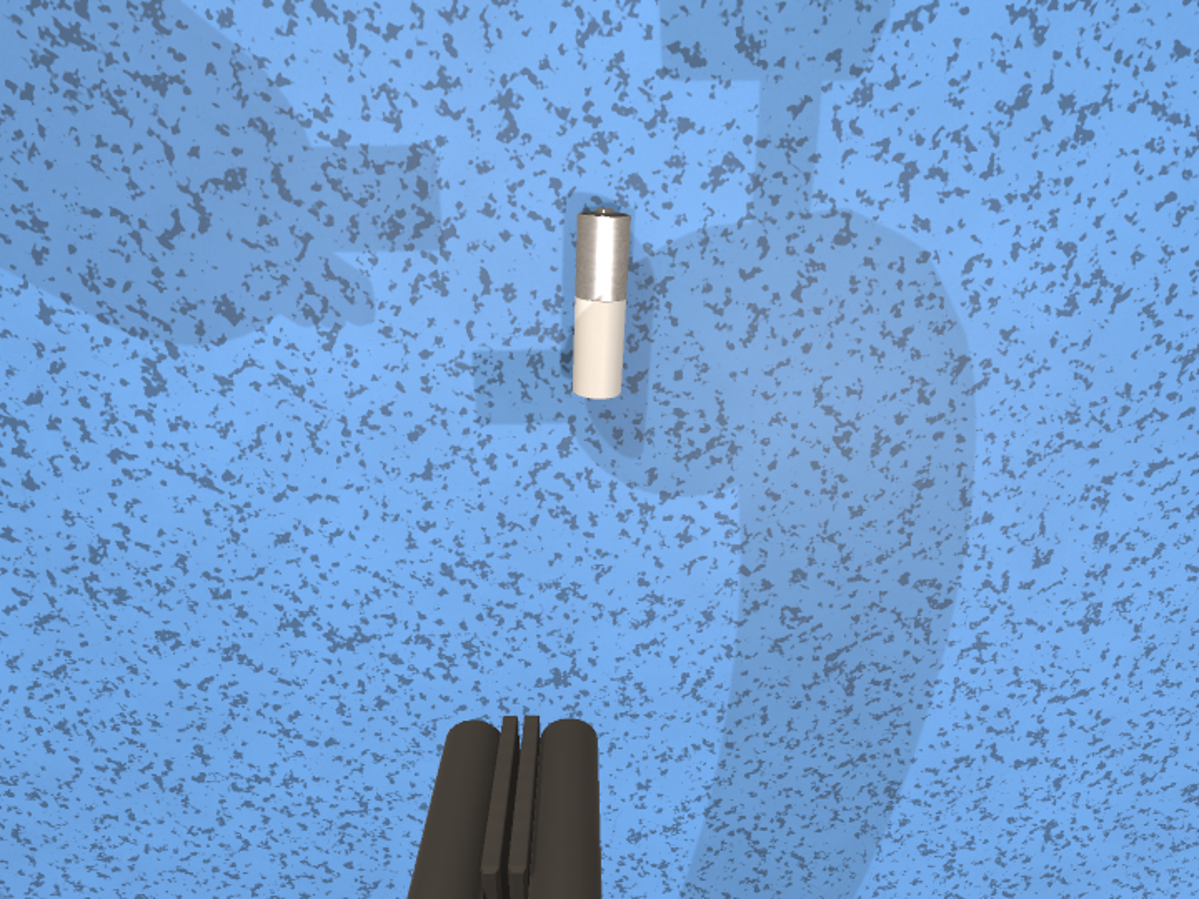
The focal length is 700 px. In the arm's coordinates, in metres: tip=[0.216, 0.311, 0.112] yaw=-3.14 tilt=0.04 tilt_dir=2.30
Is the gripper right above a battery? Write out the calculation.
Battery: pixel (600, 302)
Spot straight below the gripper: (544, 434)
Offset right in the image ≈ 0.017 m
Offset up in the image ≈ 0.044 m
Image right, in the arm's axes = (cos(yaw), sin(yaw)) = (cos(-3.14), sin(-3.14)) = (-1.000, -0.002)
Image up, in the arm's axes = (-sin(yaw), cos(yaw)) = (0.002, -1.000)
Move = offset right · image right + offset up · image up = 0.017 · (-1.000, -0.002) + 0.044 · (0.002, -1.000) = (-0.017, -0.044) m
New position = tip + move = (0.216, 0.311) + (-0.017, -0.044) = (0.199, 0.267) m
Distance to move = √((-0.017)² + (-0.044)²) = 0.047 m
Lined up (within 0.02 m)? 0.047 ≥ 0.02, so no
